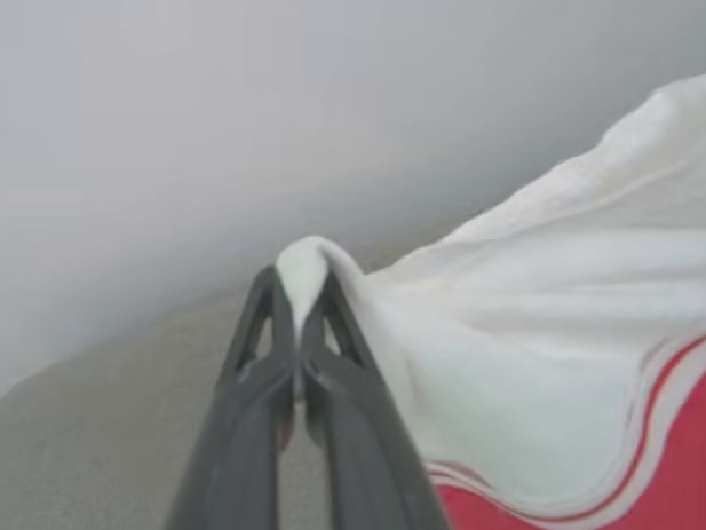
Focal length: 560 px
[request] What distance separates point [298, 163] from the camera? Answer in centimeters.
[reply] 48.9 cm.
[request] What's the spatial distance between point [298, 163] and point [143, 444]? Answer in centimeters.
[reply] 25.6 cm.
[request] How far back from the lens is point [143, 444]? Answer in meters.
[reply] 0.416 m.
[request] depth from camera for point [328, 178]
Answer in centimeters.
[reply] 51.2 cm.
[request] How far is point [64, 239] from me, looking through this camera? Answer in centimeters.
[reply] 49.3 cm.
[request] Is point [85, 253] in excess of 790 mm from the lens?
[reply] Nope.
